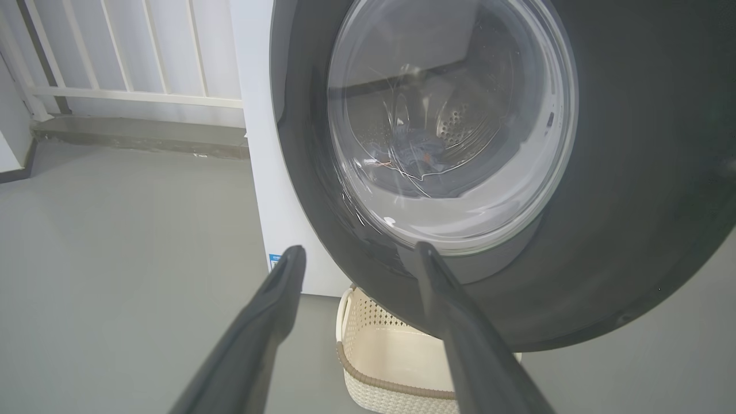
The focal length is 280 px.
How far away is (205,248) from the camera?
32.26 inches

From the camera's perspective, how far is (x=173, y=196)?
41.00 inches

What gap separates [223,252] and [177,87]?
0.902 meters

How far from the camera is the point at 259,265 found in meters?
0.777

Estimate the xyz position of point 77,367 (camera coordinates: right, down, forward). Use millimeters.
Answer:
(-562, 278, 496)

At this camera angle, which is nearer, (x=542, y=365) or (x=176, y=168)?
(x=542, y=365)

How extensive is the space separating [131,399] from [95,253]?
0.521 m

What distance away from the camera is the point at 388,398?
410mm

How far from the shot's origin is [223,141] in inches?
48.76

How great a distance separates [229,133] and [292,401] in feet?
3.962

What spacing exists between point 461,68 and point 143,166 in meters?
1.427

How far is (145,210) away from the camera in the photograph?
95.4cm

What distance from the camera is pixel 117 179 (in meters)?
1.118

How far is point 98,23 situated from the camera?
1.042 m

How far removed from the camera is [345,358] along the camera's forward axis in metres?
0.422

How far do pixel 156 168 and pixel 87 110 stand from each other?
0.582 meters

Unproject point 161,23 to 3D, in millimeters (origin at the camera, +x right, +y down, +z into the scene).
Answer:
(-832, -791, 1048)

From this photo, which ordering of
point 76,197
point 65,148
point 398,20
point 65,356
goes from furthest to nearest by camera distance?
point 65,148
point 76,197
point 65,356
point 398,20

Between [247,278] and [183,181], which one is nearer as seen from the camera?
[247,278]

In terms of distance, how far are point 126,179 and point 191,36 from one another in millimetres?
644

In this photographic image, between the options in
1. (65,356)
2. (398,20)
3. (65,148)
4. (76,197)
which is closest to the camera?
(398,20)

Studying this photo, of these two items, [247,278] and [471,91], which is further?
[247,278]

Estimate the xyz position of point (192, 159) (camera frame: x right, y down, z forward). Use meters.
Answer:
(-0.851, -0.300, 1.311)
